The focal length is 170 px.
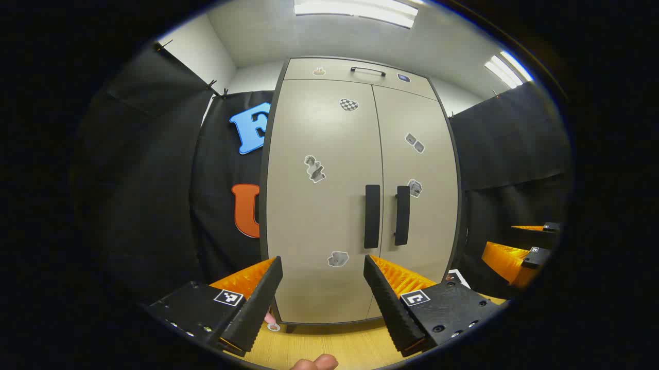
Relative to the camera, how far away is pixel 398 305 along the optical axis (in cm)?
6.1

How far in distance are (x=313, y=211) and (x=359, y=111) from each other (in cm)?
27.5

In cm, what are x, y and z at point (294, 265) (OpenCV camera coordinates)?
(-6.9, 18.0, 29.4)

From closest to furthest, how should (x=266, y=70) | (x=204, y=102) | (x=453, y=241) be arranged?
(x=453, y=241) < (x=204, y=102) < (x=266, y=70)

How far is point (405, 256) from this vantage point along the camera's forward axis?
31.8 centimetres

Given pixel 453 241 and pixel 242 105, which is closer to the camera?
pixel 453 241

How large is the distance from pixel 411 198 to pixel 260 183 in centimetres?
31.9

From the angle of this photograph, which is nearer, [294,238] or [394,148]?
[294,238]

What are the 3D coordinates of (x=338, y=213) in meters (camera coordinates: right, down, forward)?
(0.019, 0.056, 0.313)

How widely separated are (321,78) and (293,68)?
0.100 metres

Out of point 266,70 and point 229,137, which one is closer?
point 229,137

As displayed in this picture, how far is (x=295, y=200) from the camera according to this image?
30.7cm

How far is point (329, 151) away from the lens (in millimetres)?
323

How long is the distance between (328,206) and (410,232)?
0.199 m

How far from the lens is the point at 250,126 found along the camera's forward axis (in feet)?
2.443

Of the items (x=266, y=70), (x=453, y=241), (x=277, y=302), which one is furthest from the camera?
(x=266, y=70)

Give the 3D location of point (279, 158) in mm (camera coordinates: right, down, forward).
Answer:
(-96, -66, 311)

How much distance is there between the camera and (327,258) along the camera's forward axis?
0.991 feet

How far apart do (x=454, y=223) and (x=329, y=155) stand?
0.376 meters

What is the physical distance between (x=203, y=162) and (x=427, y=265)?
1025mm

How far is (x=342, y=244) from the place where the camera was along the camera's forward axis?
308 mm

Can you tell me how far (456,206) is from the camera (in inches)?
13.18

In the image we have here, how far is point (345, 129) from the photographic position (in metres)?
0.331
